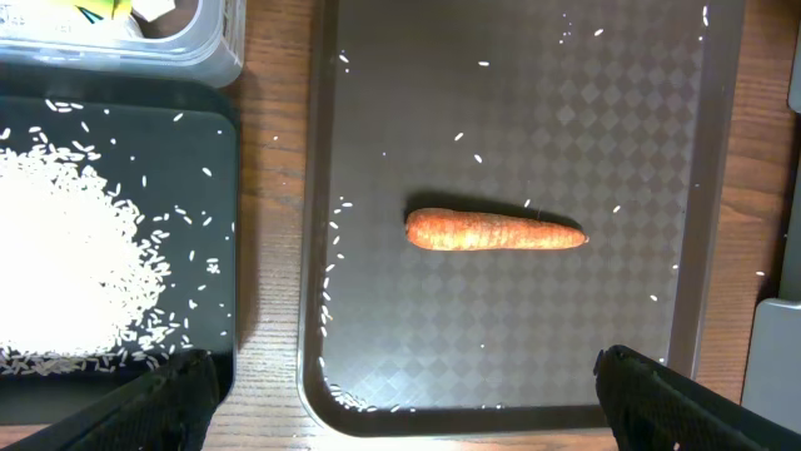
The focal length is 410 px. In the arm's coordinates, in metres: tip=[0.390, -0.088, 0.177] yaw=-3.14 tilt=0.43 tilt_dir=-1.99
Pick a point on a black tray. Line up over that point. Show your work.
Black tray: pixel (165, 149)
Going straight down, the gripper lands at: (352, 258)
Gap right in the picture: about -0.114 m
Gap up in the picture: about 0.069 m
Picture right, in the arm's axes = (cos(yaw), sin(yaw)) = (cos(-3.14), sin(-3.14)) = (-1.000, -0.002)
Picture up, in the arm's axes = (-sin(yaw), cos(yaw)) = (0.002, -1.000)
Move = gap right * picture right + gap up * picture up = -0.114 * (-1.000, -0.002) + 0.069 * (0.002, -1.000) = (0.114, -0.069) m
Goal = tip + move = (0.390, -0.088) + (0.114, -0.069) = (0.504, -0.157) m
Distance to move = sqrt(0.114^2 + (-0.069)^2) = 0.133 m
Lined up before moving (within 0.02 m)? 0.133 >= 0.02, so no
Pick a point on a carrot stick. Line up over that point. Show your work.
Carrot stick: pixel (443, 229)
Going straight down, the gripper lands at: (352, 258)
Gap right in the picture: about 0.057 m
Gap up in the picture: about 0.021 m
Picture right, in the arm's axes = (cos(yaw), sin(yaw)) = (cos(-3.14), sin(-3.14)) = (-1.000, -0.002)
Picture up, in the arm's axes = (-sin(yaw), cos(yaw)) = (0.002, -1.000)
Move = gap right * picture right + gap up * picture up = 0.057 * (-1.000, -0.002) + 0.021 * (0.002, -1.000) = (-0.057, -0.021) m
Goal = tip + move = (0.390, -0.088) + (-0.057, -0.021) = (0.333, -0.109) m
Distance to move = sqrt((-0.057)^2 + (-0.021)^2) = 0.061 m
Lined up before moving (within 0.02 m)? 0.061 >= 0.02, so no
